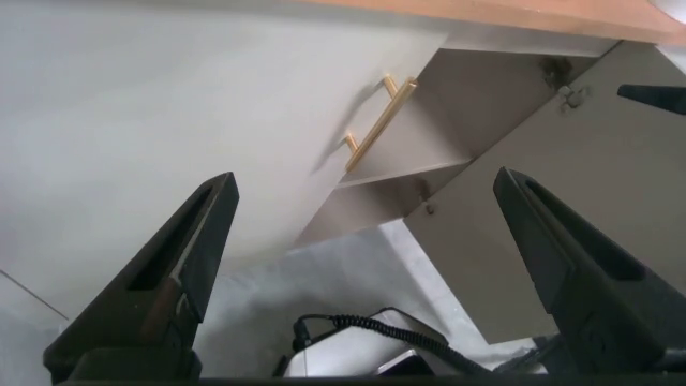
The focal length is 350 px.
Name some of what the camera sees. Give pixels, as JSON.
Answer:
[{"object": "gold bar handle", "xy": [385, 120]}]

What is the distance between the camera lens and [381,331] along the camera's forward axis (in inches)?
27.07

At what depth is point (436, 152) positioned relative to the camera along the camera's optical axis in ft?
2.36

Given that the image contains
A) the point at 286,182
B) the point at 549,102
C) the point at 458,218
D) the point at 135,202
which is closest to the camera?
the point at 135,202

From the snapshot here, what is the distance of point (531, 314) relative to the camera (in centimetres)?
77.0

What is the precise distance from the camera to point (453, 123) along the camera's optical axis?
79.0cm

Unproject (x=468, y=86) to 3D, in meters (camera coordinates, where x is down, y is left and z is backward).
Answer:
(-0.240, -0.274, -0.745)

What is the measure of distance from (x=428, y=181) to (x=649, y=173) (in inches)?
17.37

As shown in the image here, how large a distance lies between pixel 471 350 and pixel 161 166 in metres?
1.01

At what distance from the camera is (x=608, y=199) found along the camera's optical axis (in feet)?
1.90

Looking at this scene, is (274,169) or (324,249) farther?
(324,249)

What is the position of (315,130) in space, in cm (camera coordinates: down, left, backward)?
(-7.0, 2.6, -36.0)

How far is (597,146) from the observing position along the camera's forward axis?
56.4 centimetres

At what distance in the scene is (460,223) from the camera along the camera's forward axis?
84.8cm

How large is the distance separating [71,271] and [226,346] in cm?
42.5

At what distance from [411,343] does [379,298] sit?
0.28 m

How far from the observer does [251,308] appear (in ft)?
2.70

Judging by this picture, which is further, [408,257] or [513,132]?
[408,257]
